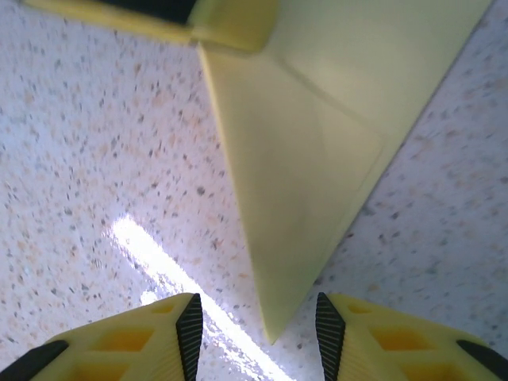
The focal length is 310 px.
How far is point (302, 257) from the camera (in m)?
0.127
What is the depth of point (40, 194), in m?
0.157
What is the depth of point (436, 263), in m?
0.117
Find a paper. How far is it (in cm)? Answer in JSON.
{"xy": [309, 159], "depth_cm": 12.9}
